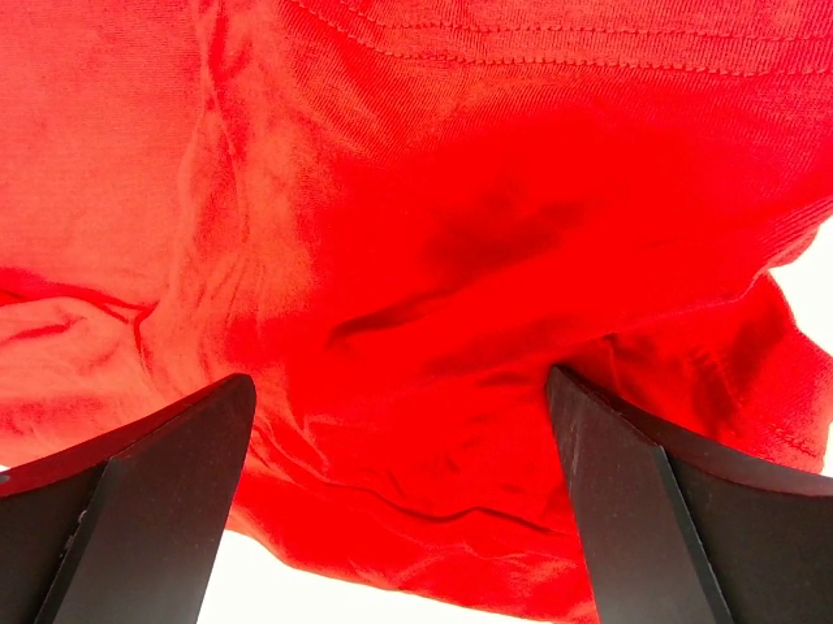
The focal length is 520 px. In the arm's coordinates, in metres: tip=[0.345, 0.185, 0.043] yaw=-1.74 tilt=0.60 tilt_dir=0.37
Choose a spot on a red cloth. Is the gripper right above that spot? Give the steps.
Red cloth: at (385, 208)
Where the gripper would land: (401, 382)
Gap right in the picture ≈ -0.004 m
Gap up in the picture ≈ 0.049 m
Picture right, in the arm's axes = (cos(yaw), sin(yaw)) = (cos(-1.74), sin(-1.74)) = (-0.168, -0.986)
Picture up, in the arm's axes = (-sin(yaw), cos(yaw)) = (0.986, -0.168)
Move = gap right · picture right + gap up · picture up = -0.004 · (-0.168, -0.986) + 0.049 · (0.986, -0.168) = (0.049, -0.004) m
Goal = tip + move = (0.345, 0.185) + (0.049, -0.004) = (0.394, 0.181) m
Length of the move = √(0.049² + (-0.004)²) = 0.049 m
Lined up (within 0.02 m)? 0.049 ≥ 0.02, so no
